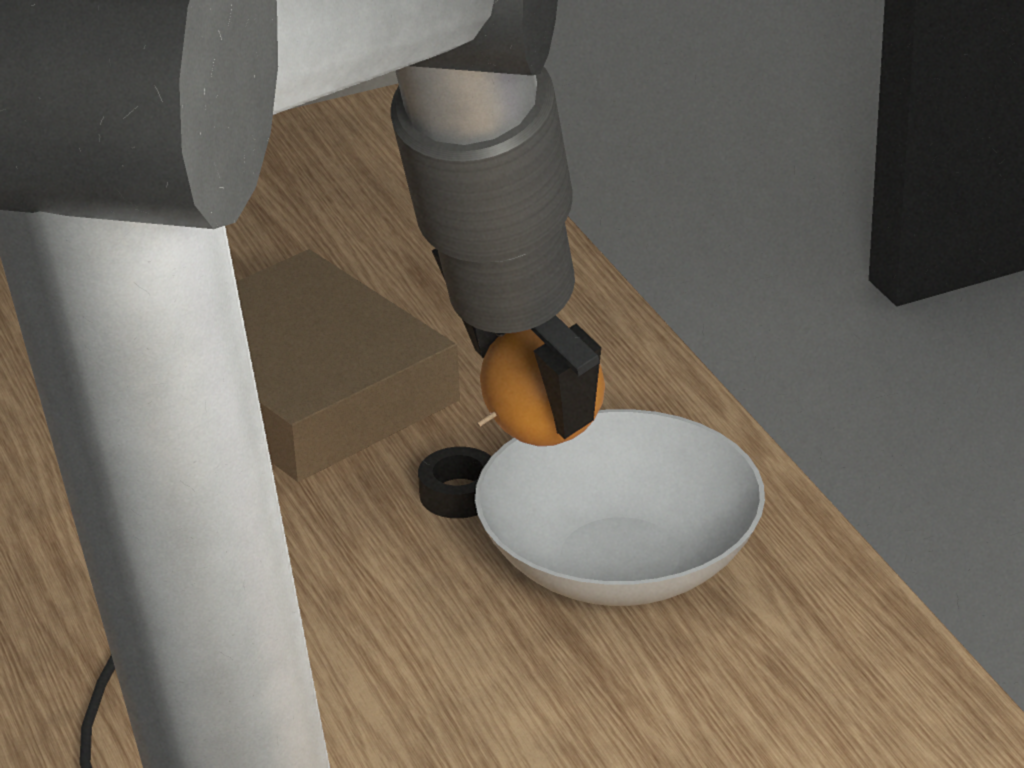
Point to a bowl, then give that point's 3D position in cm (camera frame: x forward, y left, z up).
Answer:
(622, 507), at (160.1, -6.9, -7.7)

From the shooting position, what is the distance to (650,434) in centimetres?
160.7

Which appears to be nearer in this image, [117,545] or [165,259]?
[165,259]

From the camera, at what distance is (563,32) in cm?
384.3

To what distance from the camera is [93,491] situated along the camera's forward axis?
0.711m

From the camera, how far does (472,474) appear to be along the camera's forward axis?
5.360 feet

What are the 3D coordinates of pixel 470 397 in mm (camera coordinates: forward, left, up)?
(1713, 28, -9)

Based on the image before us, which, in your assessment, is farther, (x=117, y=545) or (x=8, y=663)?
(x=8, y=663)

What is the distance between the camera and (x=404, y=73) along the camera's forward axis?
1.093m

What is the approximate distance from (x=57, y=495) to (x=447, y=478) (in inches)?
9.81

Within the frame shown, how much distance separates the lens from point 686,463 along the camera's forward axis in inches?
62.89

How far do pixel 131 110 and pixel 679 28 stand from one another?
3.296 m

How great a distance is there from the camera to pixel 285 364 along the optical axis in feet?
5.478

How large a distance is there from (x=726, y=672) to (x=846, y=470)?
1.473m

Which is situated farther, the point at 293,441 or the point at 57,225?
the point at 293,441

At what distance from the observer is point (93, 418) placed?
26.98 inches

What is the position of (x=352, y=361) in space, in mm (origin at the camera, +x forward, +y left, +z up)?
(1670, 104, 15)

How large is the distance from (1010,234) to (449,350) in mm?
1679
